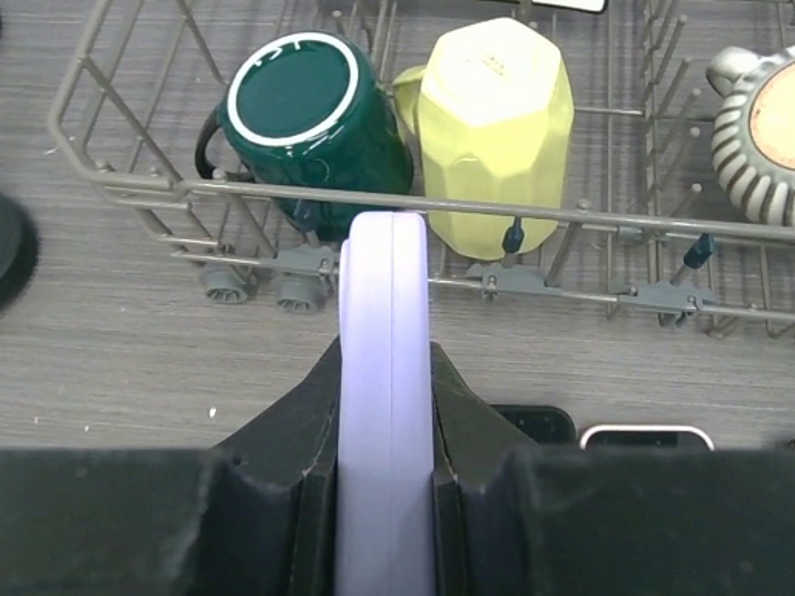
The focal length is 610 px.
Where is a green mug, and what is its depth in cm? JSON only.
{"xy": [317, 115], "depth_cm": 28.8}
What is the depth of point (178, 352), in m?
0.386
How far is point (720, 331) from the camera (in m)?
0.362
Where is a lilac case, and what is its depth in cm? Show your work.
Location: (385, 284)
Opposite edges: (338, 432), (433, 432)
Size in the image = 433 - 338 = 95 px
Real size: about 1.4 cm
Distance from the camera = focal length * real size / size in the image = 610 * 1.4 / 95 = 9.0 cm
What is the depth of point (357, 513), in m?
0.084
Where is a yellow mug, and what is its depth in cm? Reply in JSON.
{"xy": [497, 121], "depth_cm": 25.6}
